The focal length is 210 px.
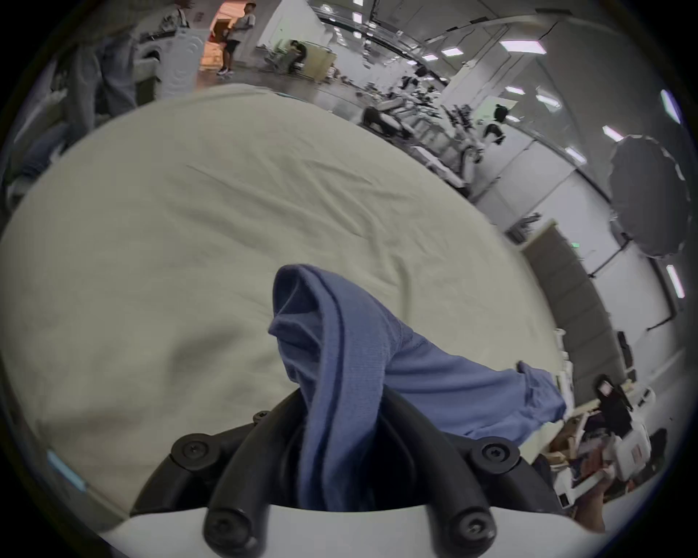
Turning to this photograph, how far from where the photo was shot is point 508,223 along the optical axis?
93.06 inches

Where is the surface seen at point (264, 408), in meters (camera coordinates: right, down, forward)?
(-0.068, 0.104, 0.137)

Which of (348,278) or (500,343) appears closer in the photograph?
(348,278)

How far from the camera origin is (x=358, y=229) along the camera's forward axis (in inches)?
12.33

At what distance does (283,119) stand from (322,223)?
0.498 meters

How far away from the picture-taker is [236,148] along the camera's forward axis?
12.00 inches

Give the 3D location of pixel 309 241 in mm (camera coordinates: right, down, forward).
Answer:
(-50, -48, 253)

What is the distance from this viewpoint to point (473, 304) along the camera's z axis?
14.22 inches

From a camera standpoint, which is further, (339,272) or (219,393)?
(339,272)

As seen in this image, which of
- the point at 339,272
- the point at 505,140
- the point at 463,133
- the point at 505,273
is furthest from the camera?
the point at 505,140

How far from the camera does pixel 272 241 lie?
22.9cm

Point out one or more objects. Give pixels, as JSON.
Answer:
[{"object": "cloth", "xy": [340, 377]}]

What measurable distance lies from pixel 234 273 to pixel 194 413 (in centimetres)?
13.6

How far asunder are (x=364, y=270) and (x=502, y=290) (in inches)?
19.52

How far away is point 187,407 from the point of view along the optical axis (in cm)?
10.7

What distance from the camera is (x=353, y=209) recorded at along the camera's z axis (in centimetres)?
34.1

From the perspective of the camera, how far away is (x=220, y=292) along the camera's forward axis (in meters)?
0.170

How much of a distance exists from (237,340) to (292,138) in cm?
47.9
